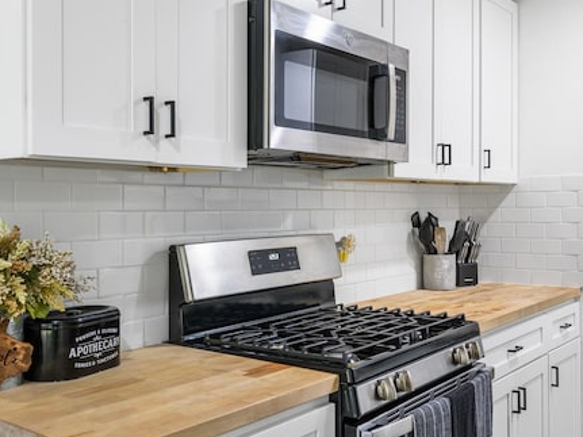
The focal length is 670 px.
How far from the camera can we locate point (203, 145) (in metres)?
1.74

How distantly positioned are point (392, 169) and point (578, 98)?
1.30 meters

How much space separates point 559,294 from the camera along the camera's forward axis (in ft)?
9.78

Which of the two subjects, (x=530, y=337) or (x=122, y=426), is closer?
(x=122, y=426)

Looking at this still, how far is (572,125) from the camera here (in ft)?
10.4

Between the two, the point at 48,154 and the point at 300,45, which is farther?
the point at 300,45

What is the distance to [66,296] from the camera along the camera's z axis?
1.54 meters

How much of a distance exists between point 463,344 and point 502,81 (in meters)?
1.61

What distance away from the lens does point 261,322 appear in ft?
7.23

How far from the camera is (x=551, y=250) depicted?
10.7ft

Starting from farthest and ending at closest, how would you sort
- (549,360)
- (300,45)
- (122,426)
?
(549,360), (300,45), (122,426)

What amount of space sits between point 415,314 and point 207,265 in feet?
2.68

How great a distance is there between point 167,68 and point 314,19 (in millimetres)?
546

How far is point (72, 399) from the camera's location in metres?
1.43

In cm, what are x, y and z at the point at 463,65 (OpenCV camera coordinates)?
(75, -67, 288)

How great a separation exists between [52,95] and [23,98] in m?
0.06

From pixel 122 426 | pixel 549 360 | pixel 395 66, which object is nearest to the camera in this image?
pixel 122 426

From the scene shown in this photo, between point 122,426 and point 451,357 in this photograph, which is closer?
point 122,426

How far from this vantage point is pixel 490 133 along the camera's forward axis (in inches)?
122

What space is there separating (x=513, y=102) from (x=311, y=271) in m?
1.58

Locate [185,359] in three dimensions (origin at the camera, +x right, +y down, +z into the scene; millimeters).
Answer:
(-278, 373, 1801)

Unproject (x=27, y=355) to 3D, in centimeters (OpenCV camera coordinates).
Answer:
(-58, 30, 152)

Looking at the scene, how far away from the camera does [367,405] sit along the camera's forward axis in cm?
163
